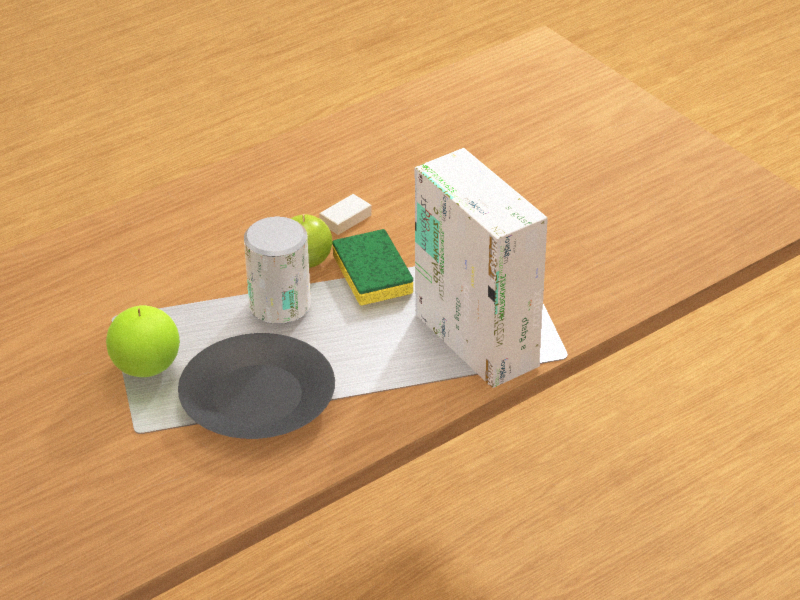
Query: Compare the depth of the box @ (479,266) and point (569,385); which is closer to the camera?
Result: The box @ (479,266)
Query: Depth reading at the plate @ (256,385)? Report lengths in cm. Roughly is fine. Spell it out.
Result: Two hundred thirteen centimetres
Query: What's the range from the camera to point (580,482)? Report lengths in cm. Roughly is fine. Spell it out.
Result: Two hundred ninety-eight centimetres
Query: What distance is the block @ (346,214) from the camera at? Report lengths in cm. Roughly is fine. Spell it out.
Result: Two hundred thirty-six centimetres
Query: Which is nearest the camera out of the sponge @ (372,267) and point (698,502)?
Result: The sponge @ (372,267)
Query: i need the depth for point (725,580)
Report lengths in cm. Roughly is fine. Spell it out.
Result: Two hundred eighty-two centimetres
